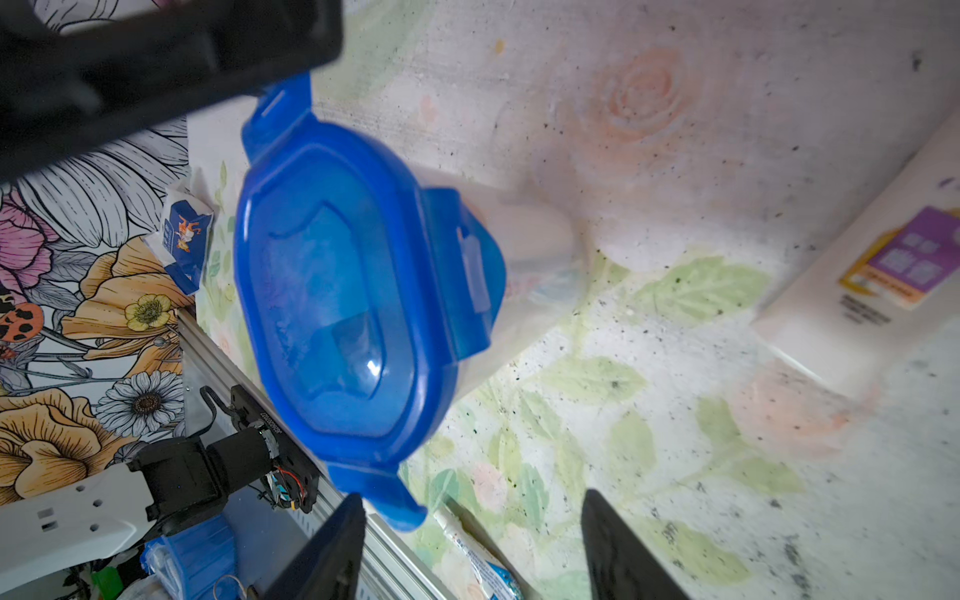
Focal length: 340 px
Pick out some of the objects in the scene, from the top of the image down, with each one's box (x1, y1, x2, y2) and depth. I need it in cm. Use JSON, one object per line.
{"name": "blue and white packet", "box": [144, 179, 214, 295], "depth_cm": 43.4}
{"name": "toothpaste tube", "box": [434, 505, 523, 600], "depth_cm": 25.6}

